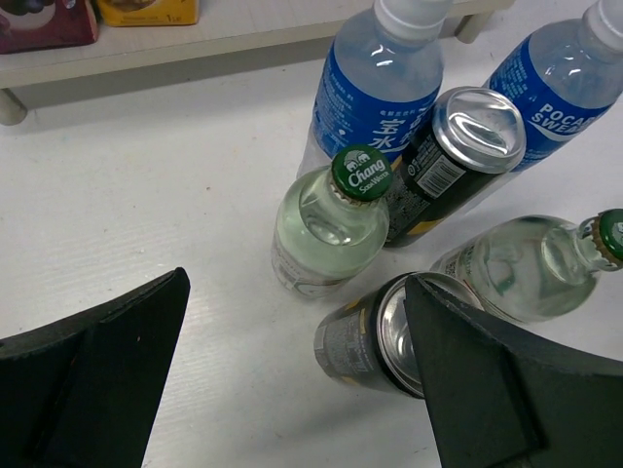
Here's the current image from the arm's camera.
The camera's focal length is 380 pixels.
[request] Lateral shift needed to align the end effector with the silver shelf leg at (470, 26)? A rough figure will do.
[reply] 7 inches right
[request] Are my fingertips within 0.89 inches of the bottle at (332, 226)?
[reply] no
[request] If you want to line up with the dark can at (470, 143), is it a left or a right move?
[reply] right
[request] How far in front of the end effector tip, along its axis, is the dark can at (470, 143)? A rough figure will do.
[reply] 3 inches
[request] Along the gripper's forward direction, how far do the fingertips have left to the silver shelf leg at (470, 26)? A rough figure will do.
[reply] 14 inches
